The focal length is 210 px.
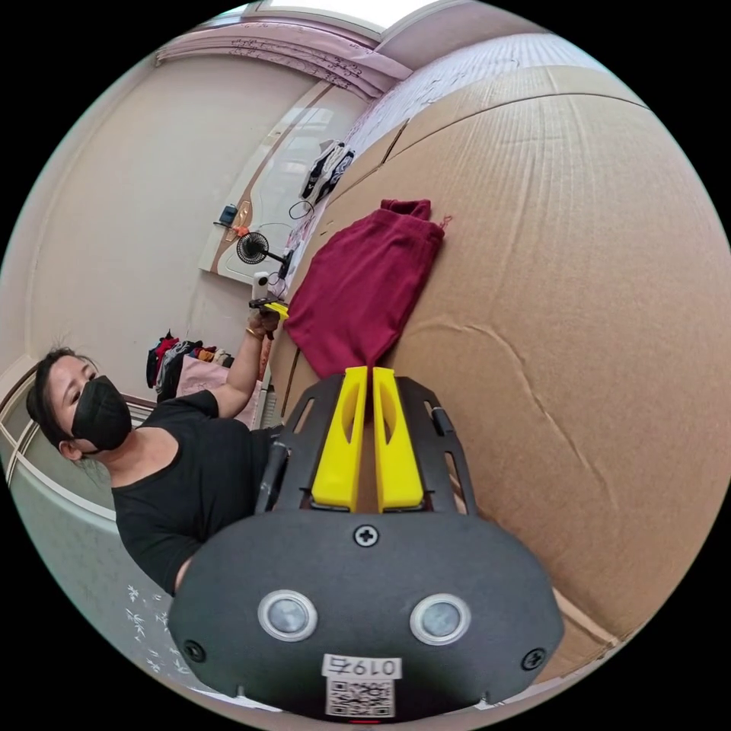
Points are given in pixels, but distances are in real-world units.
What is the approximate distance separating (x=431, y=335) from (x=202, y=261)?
2.499 meters

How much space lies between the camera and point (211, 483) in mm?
462

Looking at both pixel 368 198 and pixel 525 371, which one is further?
pixel 368 198

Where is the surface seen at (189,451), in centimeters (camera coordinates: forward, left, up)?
(47.5, 52.3, -23.9)

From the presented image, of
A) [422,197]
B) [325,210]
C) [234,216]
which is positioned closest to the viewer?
[422,197]

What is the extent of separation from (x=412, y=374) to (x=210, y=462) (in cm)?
63.6

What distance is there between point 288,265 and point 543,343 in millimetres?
1773

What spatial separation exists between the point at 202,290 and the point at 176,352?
730 millimetres

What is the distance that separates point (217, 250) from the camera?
1646 mm

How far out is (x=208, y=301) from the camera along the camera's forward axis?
187.4 cm

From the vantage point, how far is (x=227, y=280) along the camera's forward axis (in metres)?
1.868

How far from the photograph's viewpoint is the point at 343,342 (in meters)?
0.408

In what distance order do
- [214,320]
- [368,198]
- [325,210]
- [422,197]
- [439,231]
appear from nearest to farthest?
[439,231] → [422,197] → [368,198] → [325,210] → [214,320]

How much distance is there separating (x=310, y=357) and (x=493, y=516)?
516 mm

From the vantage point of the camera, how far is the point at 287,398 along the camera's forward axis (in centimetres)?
79.7

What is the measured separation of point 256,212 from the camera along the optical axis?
1601mm

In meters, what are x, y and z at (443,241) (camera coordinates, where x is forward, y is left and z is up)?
(0.271, -0.117, 0.194)

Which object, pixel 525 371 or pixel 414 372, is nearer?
pixel 525 371

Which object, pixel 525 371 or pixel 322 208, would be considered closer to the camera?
pixel 525 371

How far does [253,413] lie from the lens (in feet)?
6.293

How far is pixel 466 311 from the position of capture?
223 mm

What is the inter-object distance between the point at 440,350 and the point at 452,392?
54 millimetres

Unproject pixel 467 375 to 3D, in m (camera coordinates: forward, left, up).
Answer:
(0.206, -0.106, -0.005)
